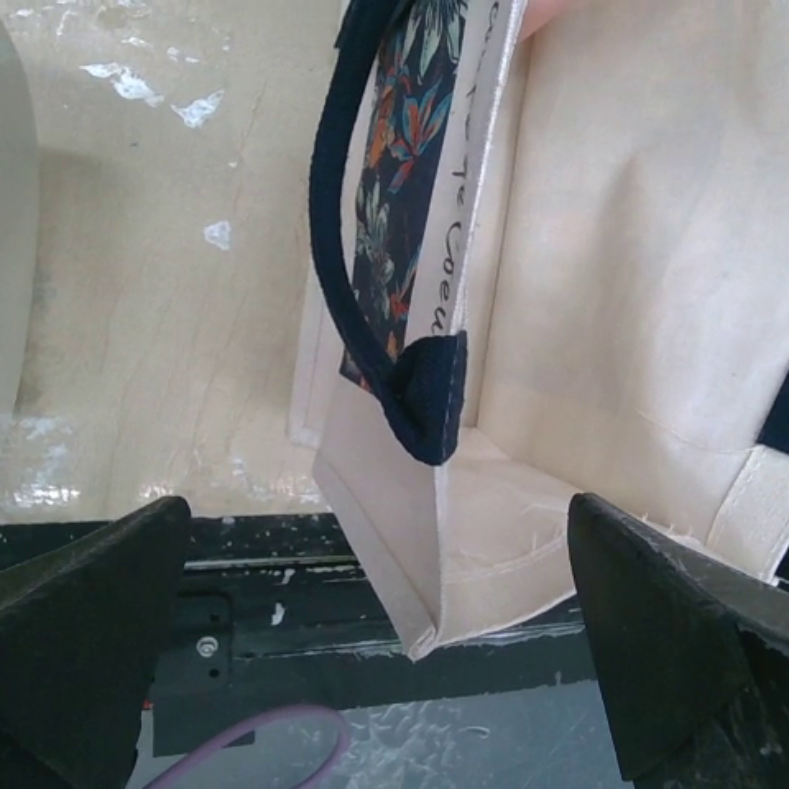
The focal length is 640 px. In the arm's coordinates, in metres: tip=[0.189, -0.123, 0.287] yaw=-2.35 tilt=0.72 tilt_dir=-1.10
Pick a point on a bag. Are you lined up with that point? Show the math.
Bag: at (632, 296)
Where the gripper would land if it went straight down: (279, 373)
Error right in the picture ≈ 0.170 m
Error up in the picture ≈ 0.048 m
Picture right, in the arm's axes = (cos(yaw), sin(yaw)) = (cos(-2.35), sin(-2.35)) = (-0.703, -0.711)
Picture up, in the arm's axes = (-sin(yaw), cos(yaw)) = (0.711, -0.703)
Move = error right × picture right + error up × picture up = 0.170 × (-0.703, -0.711) + 0.048 × (0.711, -0.703) = (-0.085, -0.155) m
New position = tip + move = (0.189, -0.123) + (-0.085, -0.155) = (0.104, -0.278) m
Distance to move = √((-0.085)² + (-0.155)²) = 0.177 m
Lined up (within 0.02 m)? 0.177 ≥ 0.02, so no
